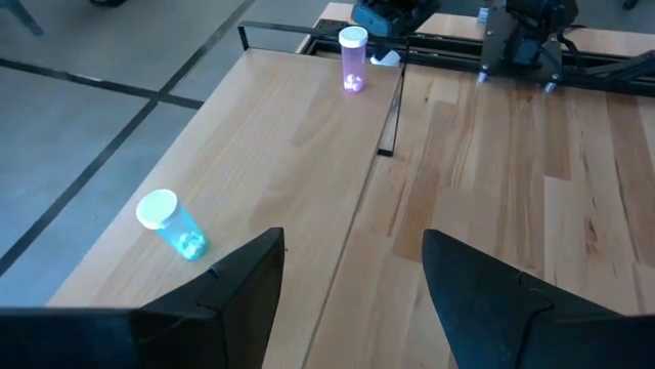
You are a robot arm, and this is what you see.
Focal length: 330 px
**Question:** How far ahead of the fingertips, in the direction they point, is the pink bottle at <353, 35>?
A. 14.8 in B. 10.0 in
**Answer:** B

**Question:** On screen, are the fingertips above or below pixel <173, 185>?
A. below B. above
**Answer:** A

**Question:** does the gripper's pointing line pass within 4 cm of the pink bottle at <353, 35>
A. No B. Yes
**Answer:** A

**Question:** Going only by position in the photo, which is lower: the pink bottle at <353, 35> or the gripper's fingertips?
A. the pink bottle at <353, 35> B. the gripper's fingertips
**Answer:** B

